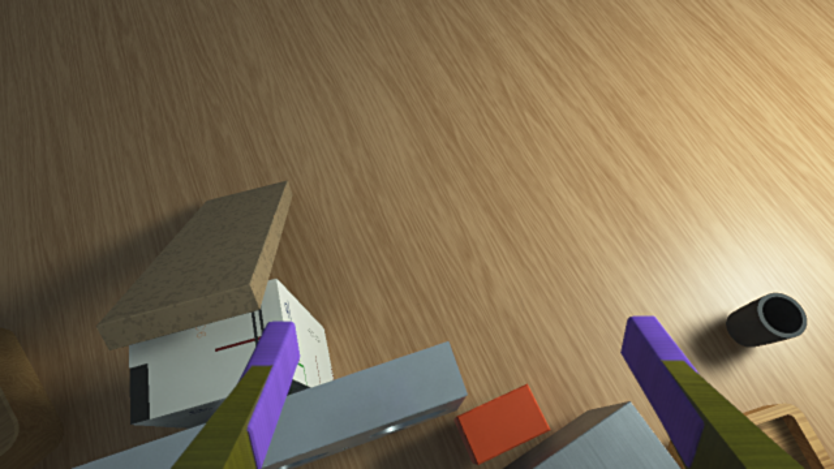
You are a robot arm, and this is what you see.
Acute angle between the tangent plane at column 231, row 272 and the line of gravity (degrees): 46°
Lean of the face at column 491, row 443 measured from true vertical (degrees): 90°
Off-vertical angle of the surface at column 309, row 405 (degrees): 90°
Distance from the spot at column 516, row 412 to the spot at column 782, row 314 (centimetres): 20.5cm
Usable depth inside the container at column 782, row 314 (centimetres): 3.8cm
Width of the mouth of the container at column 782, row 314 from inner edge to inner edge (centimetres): 2.5cm
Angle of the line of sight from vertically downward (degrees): 24°
